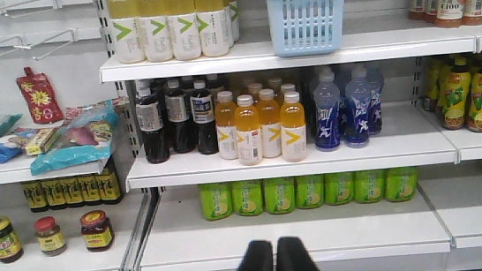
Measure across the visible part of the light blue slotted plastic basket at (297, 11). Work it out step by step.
Actual size ≈ 16.3 cm
Edge pixels: (267, 11), (342, 11)
Size in the image = 342 − 267 = 75 px
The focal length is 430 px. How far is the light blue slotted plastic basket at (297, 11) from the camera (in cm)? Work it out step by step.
Depth = focal length × actual size / size in the image = 430 × 16.3 / 75 = 93.5 cm
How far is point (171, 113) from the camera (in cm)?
121.4
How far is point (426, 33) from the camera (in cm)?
109.3
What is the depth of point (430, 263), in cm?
129.8
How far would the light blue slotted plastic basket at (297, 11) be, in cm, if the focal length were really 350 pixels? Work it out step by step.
Depth = focal length × actual size / size in the image = 350 × 16.3 / 75 = 76.1 cm
